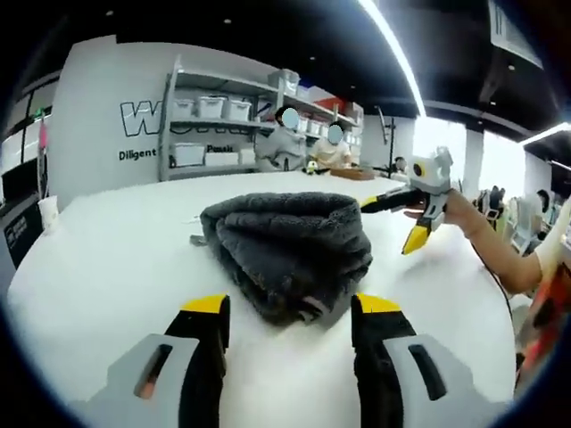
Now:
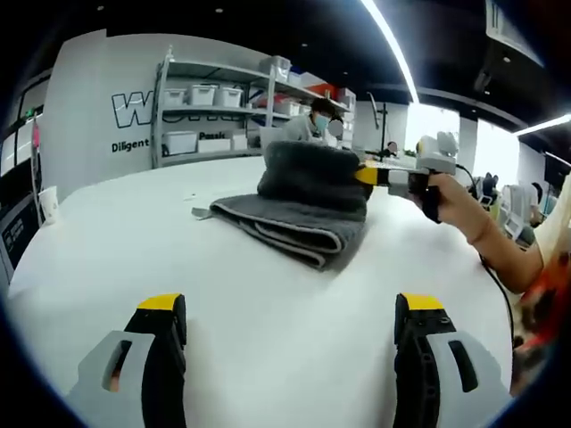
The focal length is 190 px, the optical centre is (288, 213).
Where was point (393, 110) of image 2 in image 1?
[400, 124]
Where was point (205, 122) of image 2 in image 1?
[213, 134]
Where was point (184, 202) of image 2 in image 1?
[184, 225]
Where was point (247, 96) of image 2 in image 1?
[256, 110]
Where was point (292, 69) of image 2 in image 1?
[300, 83]
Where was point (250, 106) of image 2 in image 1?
[258, 120]
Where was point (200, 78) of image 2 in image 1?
[208, 90]
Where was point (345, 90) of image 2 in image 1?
[353, 104]
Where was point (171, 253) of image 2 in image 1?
[167, 284]
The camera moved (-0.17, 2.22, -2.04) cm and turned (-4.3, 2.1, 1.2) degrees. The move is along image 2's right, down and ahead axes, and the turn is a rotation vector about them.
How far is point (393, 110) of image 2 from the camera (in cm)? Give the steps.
Same point in image 1: (400, 124)
Lens distortion: too large to triangulate
Estimated depth: about 466.9 cm
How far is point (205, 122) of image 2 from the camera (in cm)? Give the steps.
Same point in image 1: (213, 134)
Lens distortion: too large to triangulate
Estimated depth: about 232.9 cm
